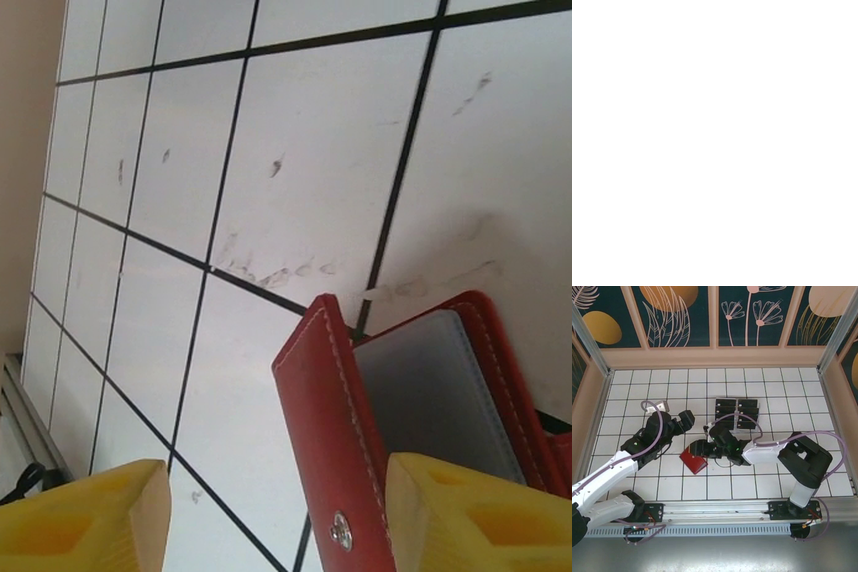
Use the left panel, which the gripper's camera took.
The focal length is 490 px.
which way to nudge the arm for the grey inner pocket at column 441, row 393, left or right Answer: My answer: right.
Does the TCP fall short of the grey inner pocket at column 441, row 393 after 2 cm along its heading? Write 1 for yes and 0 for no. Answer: 1
